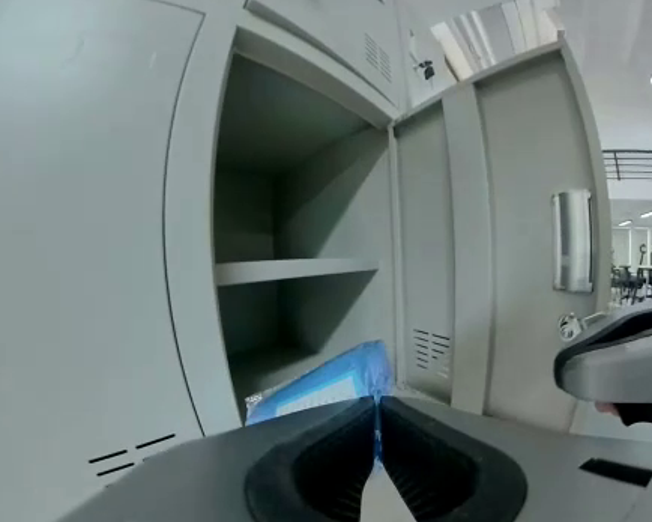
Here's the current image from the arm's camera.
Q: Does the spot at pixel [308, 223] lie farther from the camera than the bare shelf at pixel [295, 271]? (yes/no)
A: Yes
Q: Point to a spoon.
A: I don't see a spoon.
